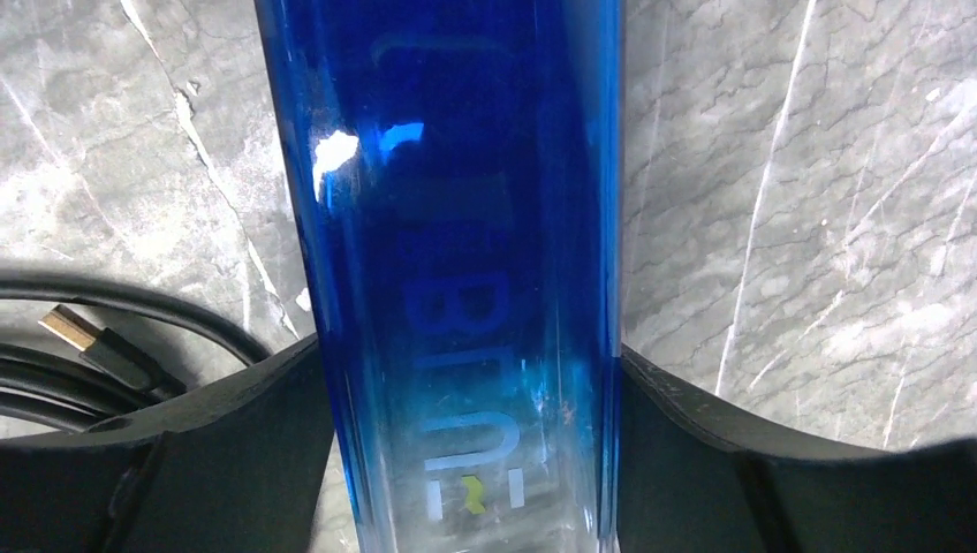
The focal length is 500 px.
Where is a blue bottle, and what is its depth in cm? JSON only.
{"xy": [446, 97], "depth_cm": 9.8}
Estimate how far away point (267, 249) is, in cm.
14.2
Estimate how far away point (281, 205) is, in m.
0.139
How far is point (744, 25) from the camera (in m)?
0.140
